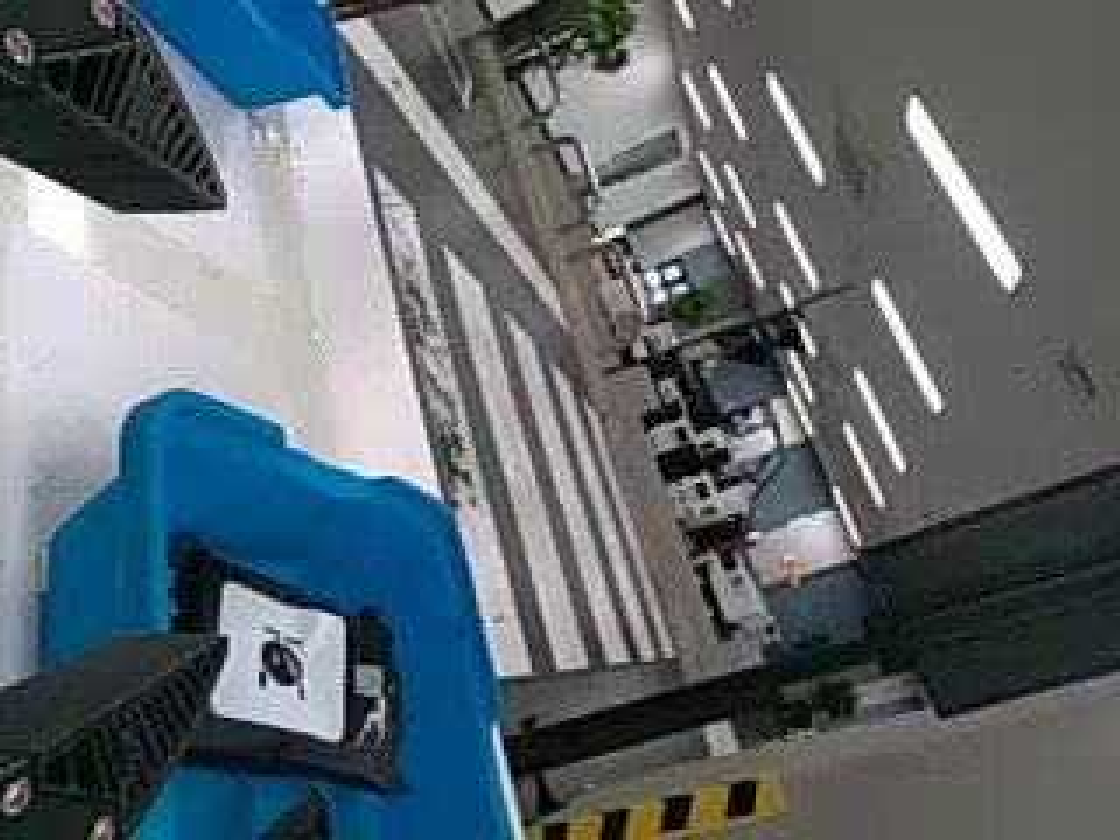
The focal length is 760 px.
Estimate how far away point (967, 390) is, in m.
5.350
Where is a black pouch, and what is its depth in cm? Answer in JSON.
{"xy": [306, 698], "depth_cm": 32.5}
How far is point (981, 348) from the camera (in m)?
4.841
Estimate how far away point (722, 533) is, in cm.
938.4
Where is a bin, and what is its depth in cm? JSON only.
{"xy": [344, 533], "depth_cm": 39.0}
